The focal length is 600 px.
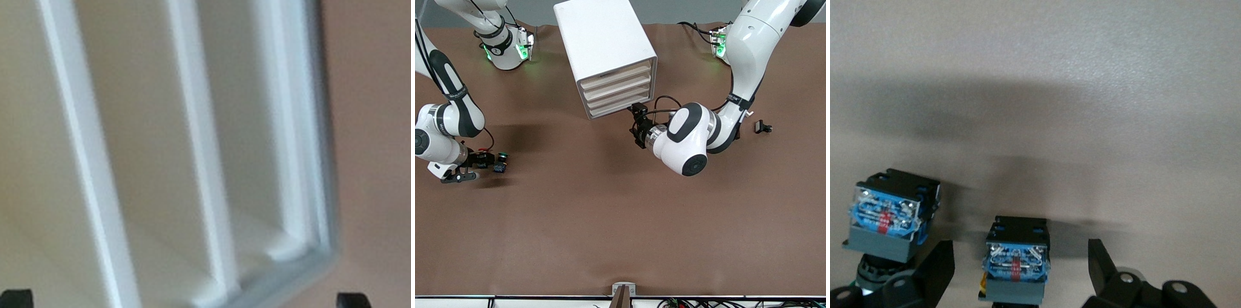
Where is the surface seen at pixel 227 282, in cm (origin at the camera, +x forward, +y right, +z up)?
(36.2, 1.4, -7.6)

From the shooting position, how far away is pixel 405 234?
34.5cm

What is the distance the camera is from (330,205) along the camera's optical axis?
1.269ft

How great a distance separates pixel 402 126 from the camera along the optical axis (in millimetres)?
319

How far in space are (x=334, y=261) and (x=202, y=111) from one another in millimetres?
157

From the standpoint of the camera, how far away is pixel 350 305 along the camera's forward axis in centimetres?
14.7

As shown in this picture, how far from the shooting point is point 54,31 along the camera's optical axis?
0.254 meters

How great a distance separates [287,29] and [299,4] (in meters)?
0.016

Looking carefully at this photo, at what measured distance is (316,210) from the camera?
0.388 meters

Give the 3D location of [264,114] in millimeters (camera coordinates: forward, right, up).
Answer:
(379, 38, 26)

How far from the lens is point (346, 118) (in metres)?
0.354

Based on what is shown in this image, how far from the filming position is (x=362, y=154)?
1.152 ft

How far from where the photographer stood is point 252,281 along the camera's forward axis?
1.260ft

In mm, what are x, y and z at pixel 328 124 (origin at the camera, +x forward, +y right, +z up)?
(367, 77, 18)
